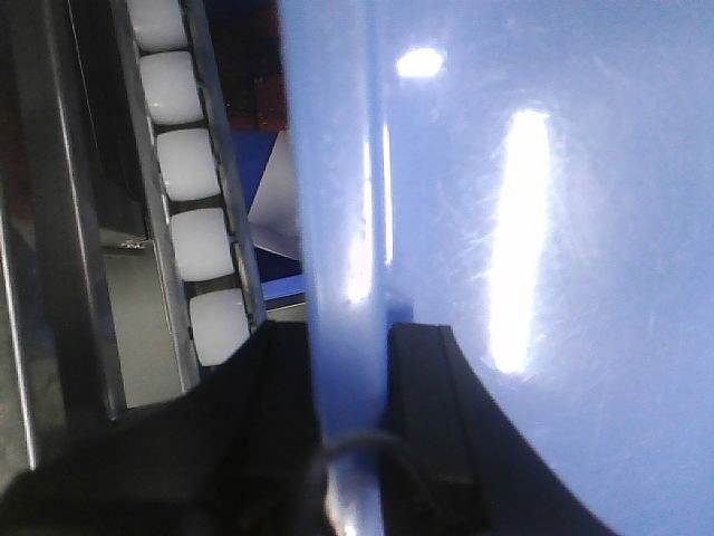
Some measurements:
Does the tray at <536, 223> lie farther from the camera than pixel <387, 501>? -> yes
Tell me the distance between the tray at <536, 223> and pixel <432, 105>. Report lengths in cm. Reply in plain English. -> Roughly 4.0 cm in a straight line.
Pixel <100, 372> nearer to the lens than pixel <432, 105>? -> no
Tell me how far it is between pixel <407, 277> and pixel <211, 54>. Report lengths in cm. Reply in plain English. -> Estimated: 16.1 cm.
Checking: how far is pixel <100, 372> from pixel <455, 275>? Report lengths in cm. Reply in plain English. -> approx 17.3 cm
